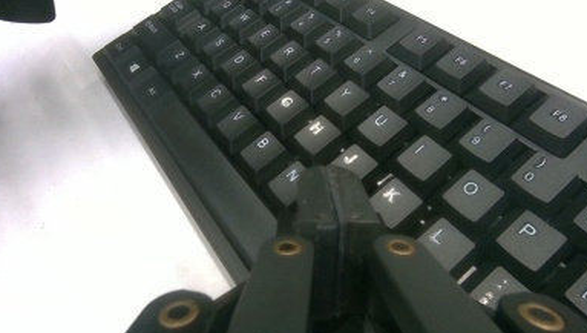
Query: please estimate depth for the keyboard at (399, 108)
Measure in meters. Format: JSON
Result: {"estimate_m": 0.124}
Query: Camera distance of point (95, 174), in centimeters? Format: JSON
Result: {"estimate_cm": 16.3}
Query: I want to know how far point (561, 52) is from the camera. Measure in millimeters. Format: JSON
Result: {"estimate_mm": 148}
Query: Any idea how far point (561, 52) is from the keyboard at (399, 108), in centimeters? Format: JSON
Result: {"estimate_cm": 8.9}
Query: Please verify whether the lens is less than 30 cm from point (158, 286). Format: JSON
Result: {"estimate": true}
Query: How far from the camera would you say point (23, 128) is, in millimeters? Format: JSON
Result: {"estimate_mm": 192}
